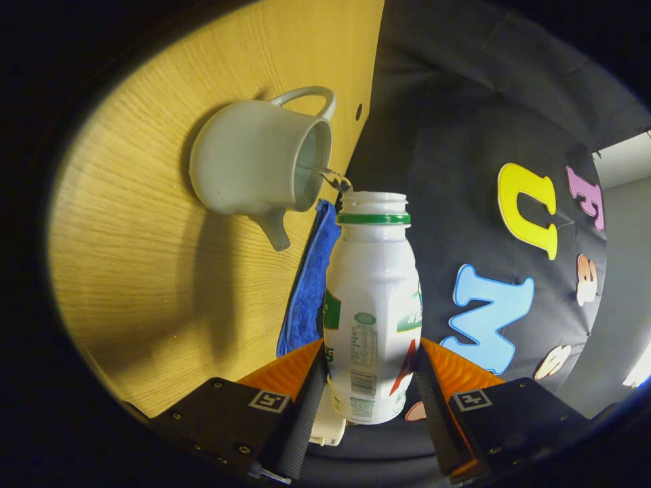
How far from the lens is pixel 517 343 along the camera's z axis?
38.0 cm

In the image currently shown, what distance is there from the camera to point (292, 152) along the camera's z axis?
79 mm

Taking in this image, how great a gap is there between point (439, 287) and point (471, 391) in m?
0.446

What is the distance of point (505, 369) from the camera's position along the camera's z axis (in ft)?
1.241

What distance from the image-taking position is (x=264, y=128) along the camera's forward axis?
3.13 inches

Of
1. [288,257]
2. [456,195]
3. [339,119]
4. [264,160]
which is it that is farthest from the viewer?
[456,195]

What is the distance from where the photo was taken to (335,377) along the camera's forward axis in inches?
4.28

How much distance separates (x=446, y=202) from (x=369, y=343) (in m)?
0.510

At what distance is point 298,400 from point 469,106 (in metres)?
0.935

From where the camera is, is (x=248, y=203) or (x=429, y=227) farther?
(x=429, y=227)

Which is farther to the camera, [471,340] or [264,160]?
[471,340]

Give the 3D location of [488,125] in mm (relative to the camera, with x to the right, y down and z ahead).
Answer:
(540, -497, 487)

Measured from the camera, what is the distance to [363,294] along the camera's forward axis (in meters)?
0.089

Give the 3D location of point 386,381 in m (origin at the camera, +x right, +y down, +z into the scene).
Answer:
(0.029, 0.086, 0.093)

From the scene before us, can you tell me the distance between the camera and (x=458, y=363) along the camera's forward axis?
8.3 centimetres

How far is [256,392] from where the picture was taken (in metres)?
0.068

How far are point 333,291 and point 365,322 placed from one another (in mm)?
22
